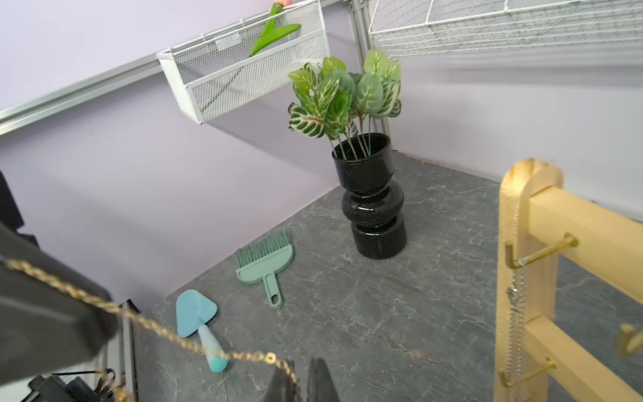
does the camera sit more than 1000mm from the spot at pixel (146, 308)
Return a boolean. false
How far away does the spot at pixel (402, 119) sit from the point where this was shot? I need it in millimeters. 809mm
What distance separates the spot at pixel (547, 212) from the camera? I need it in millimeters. 151mm
